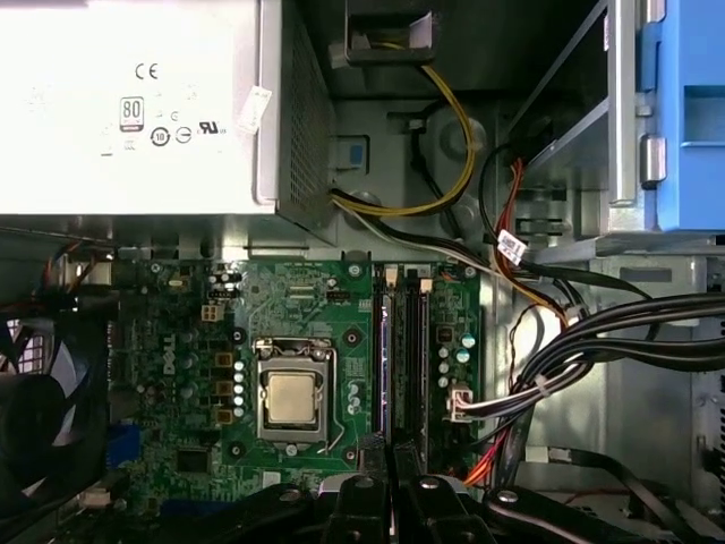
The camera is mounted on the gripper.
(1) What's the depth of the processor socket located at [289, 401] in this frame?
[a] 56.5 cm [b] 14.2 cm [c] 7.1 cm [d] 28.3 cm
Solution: [d] 28.3 cm
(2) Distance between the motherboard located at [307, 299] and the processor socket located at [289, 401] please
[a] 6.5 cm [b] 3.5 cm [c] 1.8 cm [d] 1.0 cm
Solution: [a] 6.5 cm
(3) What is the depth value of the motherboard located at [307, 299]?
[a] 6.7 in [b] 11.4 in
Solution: [b] 11.4 in
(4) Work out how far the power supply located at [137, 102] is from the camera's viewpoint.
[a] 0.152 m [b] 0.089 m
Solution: [a] 0.152 m
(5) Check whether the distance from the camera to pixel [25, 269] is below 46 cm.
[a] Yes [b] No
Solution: [a] Yes
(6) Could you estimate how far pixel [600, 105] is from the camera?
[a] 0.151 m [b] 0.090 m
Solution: [a] 0.151 m
